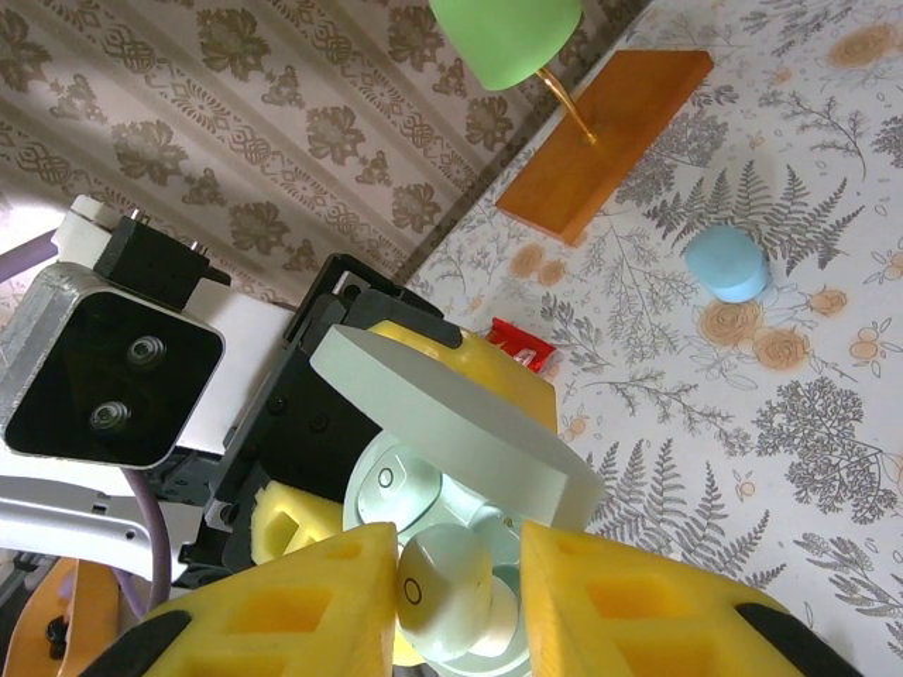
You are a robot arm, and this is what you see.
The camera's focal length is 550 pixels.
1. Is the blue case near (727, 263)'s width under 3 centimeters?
no
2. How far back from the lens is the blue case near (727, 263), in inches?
14.4
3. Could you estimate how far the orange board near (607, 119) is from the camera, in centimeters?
54.3
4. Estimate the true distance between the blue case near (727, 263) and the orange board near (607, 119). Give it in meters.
0.246
